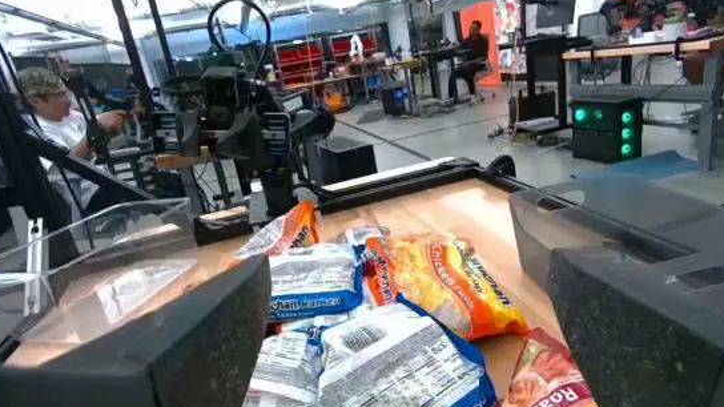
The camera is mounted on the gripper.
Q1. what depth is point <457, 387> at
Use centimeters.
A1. 30 cm

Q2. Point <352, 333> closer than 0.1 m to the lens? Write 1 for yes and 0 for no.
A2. 0

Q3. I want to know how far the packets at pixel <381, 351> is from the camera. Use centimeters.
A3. 31 cm

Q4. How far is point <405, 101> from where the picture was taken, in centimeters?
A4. 521 cm

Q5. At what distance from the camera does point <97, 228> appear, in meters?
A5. 0.64 m

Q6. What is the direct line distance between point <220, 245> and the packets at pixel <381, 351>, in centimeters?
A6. 50 cm

